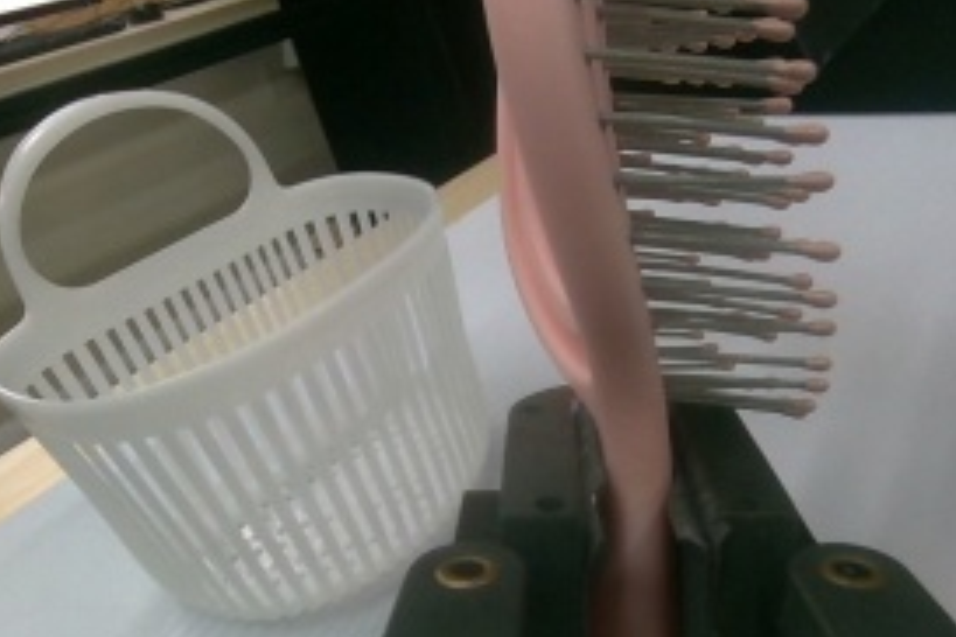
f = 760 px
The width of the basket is 14.4 cm.
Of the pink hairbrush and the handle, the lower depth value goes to the pink hairbrush.
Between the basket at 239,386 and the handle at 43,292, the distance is 8.3 cm.
